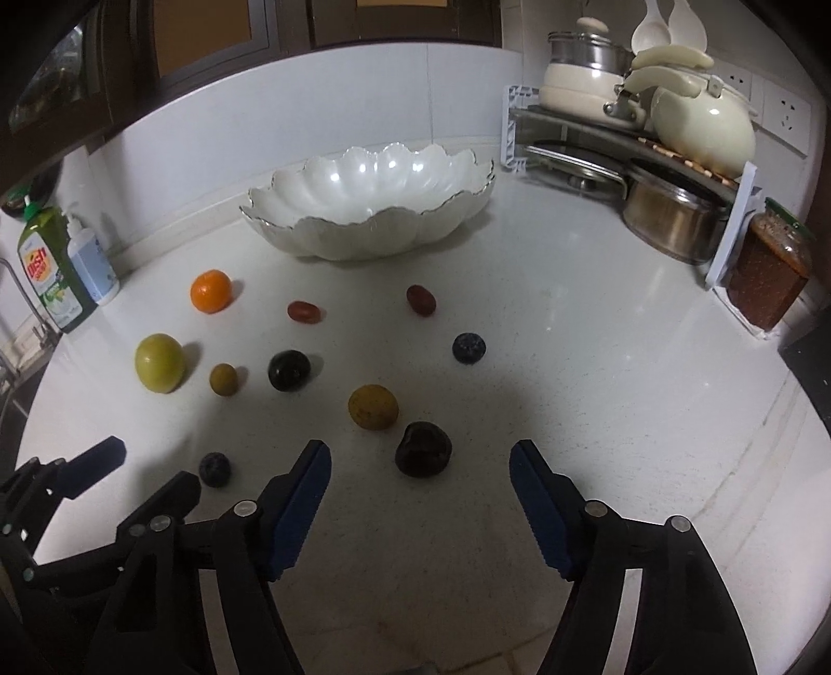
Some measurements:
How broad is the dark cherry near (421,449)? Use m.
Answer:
roughly 0.026m
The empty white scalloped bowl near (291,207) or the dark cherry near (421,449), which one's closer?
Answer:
the dark cherry
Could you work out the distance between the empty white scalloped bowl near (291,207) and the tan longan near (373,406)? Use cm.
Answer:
roughly 32.1cm
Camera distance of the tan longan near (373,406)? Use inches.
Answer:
roughly 6.6in
